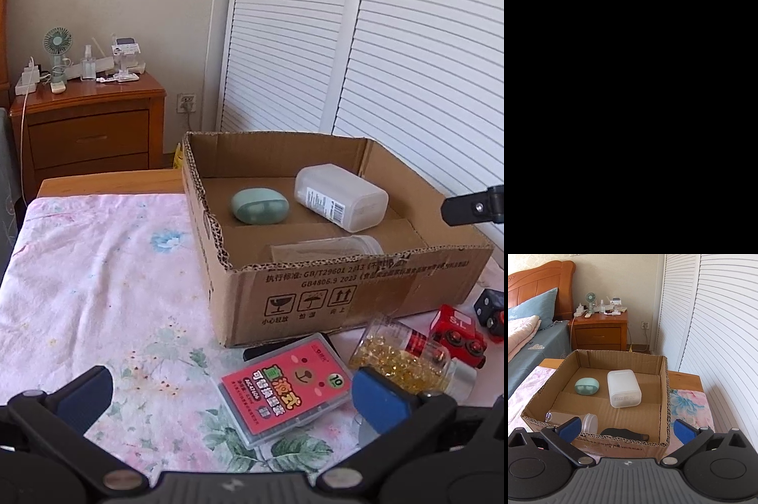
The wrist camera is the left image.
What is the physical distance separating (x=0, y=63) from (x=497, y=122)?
1319 mm

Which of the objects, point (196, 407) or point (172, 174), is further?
point (172, 174)

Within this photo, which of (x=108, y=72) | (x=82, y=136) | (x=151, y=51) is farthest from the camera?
(x=151, y=51)

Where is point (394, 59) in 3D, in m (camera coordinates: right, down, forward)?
(0.289, -0.392, 0.641)

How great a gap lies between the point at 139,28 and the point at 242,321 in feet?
4.59

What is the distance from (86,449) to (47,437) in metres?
0.01

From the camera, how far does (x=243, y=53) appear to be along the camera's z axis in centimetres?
124.8

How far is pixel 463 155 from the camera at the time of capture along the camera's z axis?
0.56 m

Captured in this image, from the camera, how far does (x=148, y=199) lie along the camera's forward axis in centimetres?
41.2

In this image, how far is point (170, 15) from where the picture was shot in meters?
1.23

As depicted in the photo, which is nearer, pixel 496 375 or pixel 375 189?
pixel 496 375

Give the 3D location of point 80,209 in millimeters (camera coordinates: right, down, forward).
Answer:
(-189, -50, 383)

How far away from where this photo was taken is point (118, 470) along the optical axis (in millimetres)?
57

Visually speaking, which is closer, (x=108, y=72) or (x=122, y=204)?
(x=122, y=204)

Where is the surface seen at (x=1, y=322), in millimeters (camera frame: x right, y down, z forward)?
(-203, 54, 249)

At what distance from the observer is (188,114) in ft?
5.07

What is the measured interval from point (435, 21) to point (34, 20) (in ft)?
4.15

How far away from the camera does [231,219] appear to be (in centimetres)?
37.4

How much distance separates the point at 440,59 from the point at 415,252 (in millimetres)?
505

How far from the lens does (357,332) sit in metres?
0.29

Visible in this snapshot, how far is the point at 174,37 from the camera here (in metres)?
1.30

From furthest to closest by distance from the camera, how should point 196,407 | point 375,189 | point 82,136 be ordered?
point 82,136 > point 375,189 > point 196,407

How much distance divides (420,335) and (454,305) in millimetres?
125
